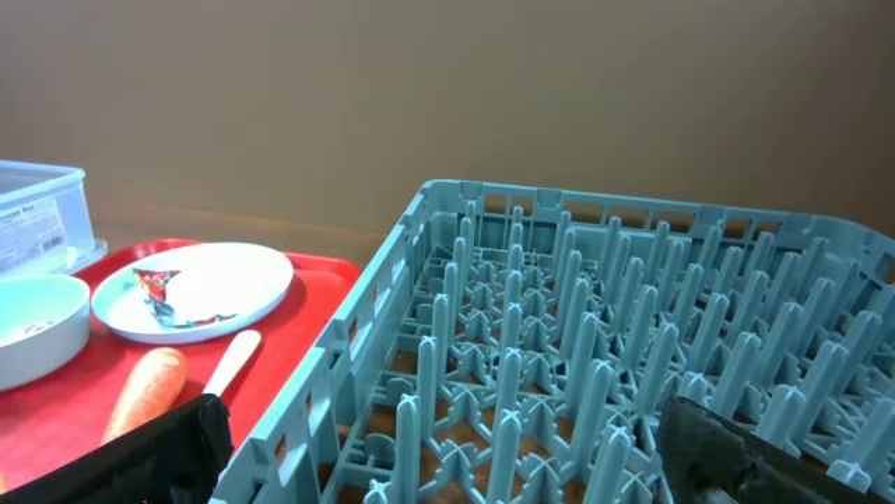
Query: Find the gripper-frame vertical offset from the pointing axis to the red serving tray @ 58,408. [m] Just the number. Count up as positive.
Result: -0.170
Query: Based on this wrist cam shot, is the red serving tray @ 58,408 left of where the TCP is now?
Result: yes
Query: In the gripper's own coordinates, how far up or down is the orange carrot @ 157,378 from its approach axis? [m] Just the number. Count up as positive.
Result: -0.144
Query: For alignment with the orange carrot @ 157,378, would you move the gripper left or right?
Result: left
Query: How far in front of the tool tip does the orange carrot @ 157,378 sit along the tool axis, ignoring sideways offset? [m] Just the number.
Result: 0.180
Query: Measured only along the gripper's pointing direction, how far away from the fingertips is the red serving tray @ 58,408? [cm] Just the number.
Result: 17.8
